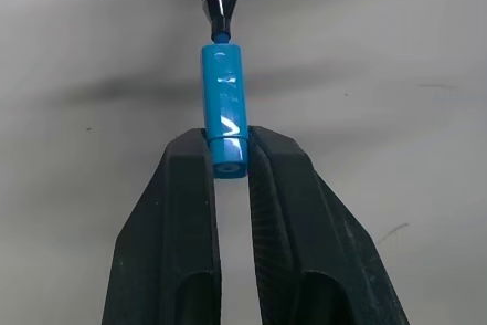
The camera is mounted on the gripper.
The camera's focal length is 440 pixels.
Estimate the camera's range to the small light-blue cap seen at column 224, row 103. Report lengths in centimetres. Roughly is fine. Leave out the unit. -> 10
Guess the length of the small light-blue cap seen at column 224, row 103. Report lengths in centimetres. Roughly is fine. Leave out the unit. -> 3
